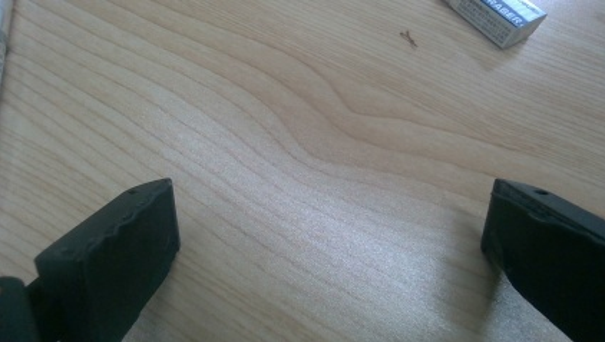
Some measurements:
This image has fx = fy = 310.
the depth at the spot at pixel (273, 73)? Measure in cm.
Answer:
About 12.8 cm
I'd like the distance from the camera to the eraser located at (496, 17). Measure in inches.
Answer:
About 5.1 in
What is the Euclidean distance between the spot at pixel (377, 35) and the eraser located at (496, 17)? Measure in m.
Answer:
About 0.049 m
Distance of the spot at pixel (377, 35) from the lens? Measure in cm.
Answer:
About 13.9 cm
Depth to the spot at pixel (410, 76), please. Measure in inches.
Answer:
About 5.0 in
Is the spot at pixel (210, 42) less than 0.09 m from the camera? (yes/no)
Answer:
No
